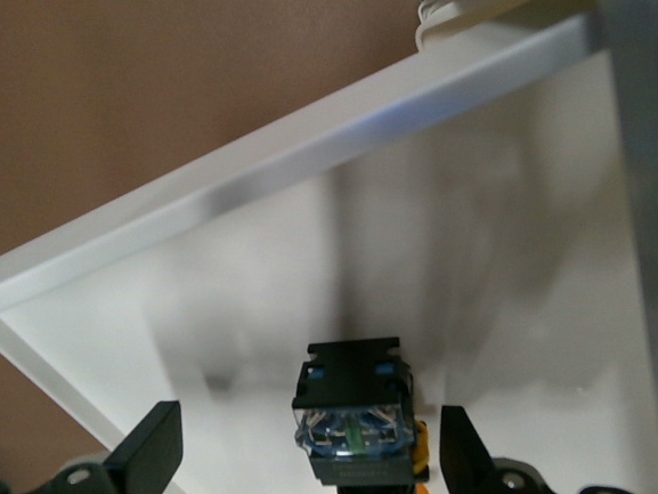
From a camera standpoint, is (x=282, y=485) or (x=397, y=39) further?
(x=397, y=39)

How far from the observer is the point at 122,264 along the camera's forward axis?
14.7 cm

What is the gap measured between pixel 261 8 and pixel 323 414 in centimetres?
26.6

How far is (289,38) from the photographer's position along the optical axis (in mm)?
299

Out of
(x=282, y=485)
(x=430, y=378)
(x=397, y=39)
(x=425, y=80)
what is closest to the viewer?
(x=425, y=80)

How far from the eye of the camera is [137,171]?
1.166 feet

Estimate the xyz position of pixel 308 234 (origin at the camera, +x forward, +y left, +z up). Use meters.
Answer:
(0.132, 0.006, 0.004)

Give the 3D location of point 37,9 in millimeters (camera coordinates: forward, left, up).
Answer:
(306, 198, 161)

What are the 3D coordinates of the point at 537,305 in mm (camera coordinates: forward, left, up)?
(133, -64, -18)

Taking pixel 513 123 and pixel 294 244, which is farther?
pixel 294 244

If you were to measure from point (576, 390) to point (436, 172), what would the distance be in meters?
0.097

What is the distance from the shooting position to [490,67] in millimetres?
80

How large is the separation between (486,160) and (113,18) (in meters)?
0.299

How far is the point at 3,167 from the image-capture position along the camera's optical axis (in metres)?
0.365

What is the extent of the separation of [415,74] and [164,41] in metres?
0.275

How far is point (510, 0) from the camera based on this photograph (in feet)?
0.330

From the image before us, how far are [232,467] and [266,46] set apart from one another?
0.259 metres

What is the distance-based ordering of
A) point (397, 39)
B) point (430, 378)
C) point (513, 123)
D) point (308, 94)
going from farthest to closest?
point (308, 94)
point (397, 39)
point (430, 378)
point (513, 123)

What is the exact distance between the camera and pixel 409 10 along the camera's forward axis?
0.934 feet

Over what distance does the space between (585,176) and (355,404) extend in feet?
0.291

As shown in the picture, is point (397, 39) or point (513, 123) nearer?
point (513, 123)

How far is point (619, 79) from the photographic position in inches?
3.12

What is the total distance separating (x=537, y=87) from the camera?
10.0 centimetres
